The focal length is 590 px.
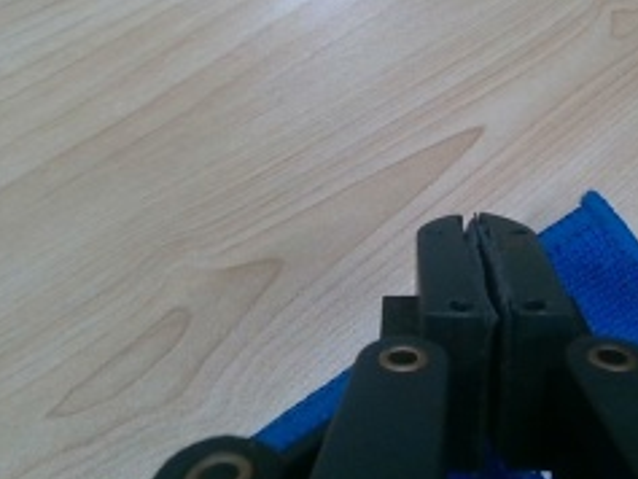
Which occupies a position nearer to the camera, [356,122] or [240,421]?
[240,421]

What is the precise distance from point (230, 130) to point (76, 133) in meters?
0.043

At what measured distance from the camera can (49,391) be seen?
0.476ft

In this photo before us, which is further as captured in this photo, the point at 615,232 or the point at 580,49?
the point at 580,49

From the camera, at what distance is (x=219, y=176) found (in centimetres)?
16.9

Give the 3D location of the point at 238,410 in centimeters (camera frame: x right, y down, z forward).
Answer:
(-1.8, 3.9, 13.9)

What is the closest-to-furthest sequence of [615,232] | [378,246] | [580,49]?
[615,232], [378,246], [580,49]

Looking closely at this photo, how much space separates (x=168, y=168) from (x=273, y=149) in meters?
0.029

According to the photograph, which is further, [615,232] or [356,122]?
[356,122]

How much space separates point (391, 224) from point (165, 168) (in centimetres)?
6.5

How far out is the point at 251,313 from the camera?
0.491ft

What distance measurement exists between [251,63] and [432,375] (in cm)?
14.4

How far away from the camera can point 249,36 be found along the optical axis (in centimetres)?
19.3

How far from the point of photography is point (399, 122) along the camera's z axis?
0.570 feet

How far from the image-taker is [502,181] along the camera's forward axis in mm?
162

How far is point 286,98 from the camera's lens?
0.180 m

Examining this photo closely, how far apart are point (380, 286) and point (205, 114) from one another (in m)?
0.075

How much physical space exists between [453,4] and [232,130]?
0.290 feet

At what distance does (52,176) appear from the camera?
173 mm

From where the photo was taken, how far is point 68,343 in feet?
0.492

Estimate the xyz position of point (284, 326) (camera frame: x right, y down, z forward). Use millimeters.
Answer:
(-8, 21, 147)

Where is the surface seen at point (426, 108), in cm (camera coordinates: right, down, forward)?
(3.3, -4.0, 17.5)

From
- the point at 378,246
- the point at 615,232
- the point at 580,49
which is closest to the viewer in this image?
the point at 615,232
